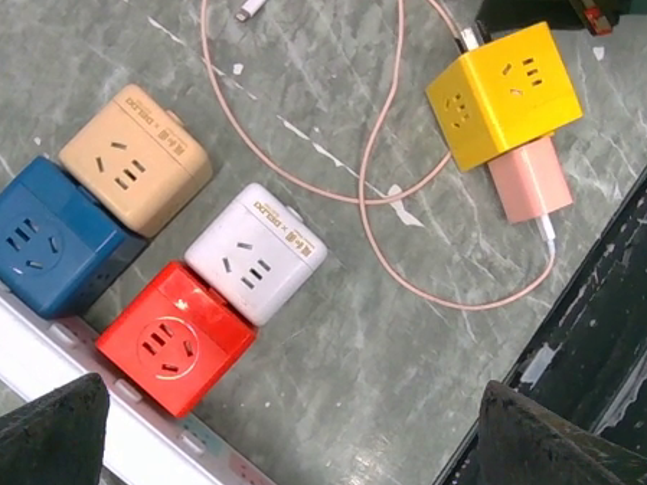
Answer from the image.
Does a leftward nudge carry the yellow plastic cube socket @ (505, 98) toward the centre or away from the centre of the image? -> Toward the centre.
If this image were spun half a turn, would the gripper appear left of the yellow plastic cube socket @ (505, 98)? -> No.
